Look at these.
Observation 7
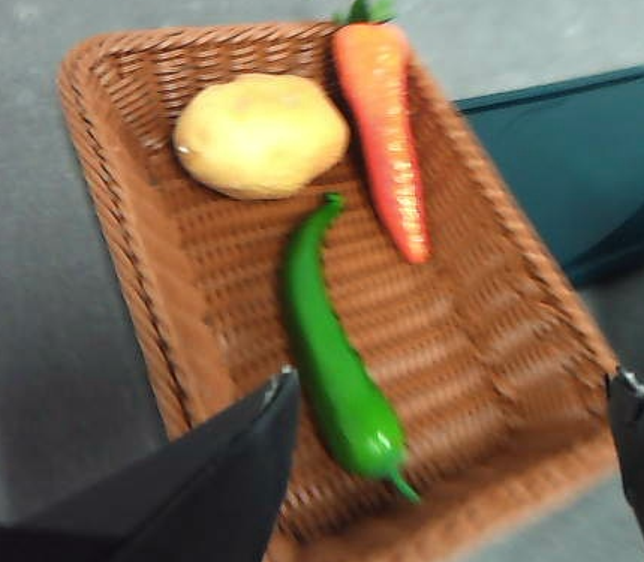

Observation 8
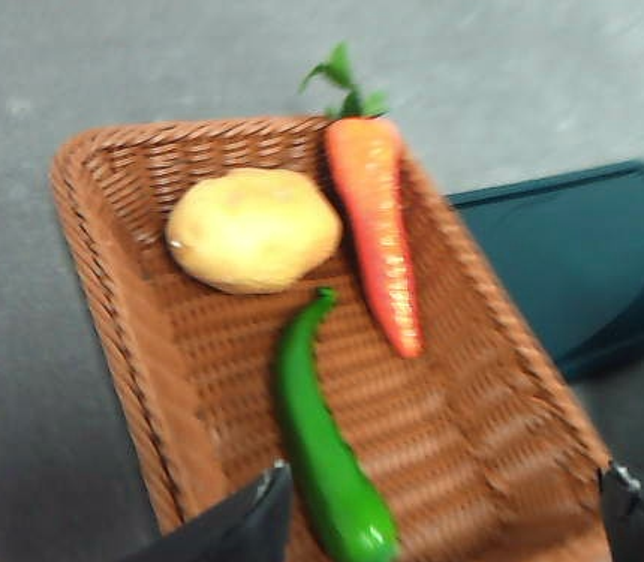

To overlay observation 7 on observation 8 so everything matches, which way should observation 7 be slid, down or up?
down
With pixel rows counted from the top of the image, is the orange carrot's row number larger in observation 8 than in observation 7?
yes
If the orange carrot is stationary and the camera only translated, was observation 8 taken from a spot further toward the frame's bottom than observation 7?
no
